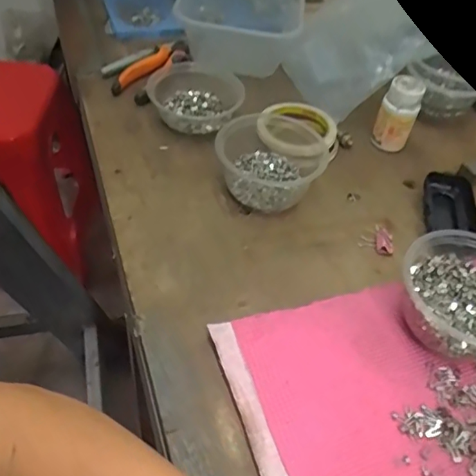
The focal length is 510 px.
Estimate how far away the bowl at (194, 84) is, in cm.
64.5
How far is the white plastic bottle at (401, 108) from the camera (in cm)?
61.9
